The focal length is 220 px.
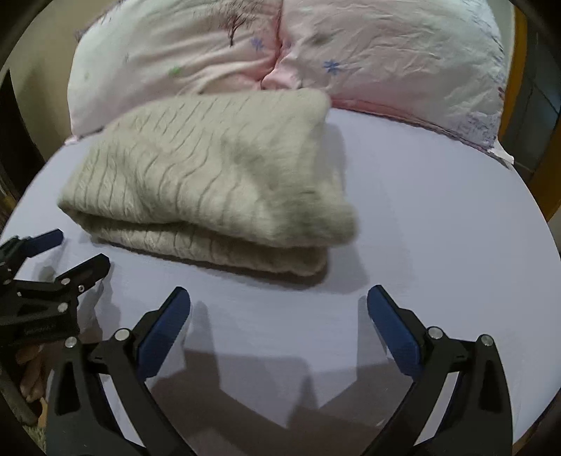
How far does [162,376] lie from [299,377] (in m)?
0.091

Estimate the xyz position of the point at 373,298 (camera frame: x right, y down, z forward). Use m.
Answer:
(0.053, 0.039, 0.112)

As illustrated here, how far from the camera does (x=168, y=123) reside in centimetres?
16.4

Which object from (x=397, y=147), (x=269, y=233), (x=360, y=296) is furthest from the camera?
(x=397, y=147)

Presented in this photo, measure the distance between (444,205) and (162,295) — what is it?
0.273 m

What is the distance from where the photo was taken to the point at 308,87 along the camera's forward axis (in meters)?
0.273

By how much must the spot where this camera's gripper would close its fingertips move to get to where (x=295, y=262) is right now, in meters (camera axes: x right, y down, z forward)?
(0.007, -0.018, -0.003)

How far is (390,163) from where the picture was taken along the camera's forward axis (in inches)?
8.43

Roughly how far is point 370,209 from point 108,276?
0.804 feet

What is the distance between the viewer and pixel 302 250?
126mm

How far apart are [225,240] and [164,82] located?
0.317 m

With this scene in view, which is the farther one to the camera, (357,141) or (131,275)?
(357,141)

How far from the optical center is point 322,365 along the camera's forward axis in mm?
111

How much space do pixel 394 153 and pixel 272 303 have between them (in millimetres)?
221

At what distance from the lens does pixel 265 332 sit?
125 mm

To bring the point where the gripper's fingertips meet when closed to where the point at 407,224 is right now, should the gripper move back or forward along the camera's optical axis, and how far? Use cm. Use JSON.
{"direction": "forward", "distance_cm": 3.8}

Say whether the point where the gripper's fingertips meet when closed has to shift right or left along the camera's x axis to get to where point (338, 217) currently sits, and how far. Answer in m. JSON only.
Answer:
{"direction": "right", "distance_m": 0.026}

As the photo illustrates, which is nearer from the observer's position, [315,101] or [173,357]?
[173,357]

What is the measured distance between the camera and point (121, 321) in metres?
0.125

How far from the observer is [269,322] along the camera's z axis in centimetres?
12.9

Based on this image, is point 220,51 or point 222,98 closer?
point 222,98

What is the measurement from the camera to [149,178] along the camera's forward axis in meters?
0.121

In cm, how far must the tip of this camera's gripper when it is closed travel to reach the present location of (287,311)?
1.6

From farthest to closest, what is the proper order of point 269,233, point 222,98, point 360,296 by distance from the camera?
1. point 222,98
2. point 360,296
3. point 269,233

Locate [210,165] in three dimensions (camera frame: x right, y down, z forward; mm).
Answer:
(-46, -43, 131)

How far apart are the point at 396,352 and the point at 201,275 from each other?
0.135 meters

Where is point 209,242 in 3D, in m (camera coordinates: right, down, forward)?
(-0.047, 0.008, 0.137)
